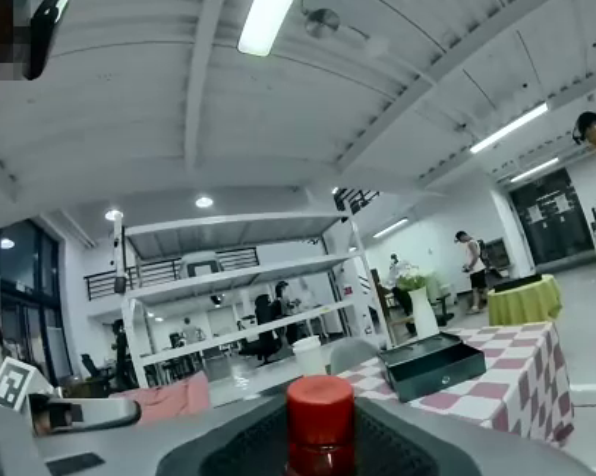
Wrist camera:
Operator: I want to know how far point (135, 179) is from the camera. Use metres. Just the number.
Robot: 2.19
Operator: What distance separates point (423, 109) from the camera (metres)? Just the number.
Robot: 2.43
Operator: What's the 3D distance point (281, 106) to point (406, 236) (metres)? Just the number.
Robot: 4.32
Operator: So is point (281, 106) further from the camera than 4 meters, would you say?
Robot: no
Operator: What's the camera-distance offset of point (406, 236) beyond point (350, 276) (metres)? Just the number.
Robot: 2.87
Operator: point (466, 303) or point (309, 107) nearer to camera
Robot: point (309, 107)
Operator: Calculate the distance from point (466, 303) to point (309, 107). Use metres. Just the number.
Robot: 4.58
